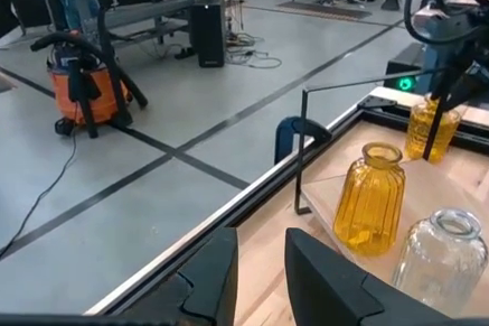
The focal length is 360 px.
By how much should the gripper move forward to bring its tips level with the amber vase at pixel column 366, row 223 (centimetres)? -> 23.6 centimetres.
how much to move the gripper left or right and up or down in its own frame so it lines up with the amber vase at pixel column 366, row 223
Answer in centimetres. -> 12.5 centimetres to the right / 11.1 centimetres down.
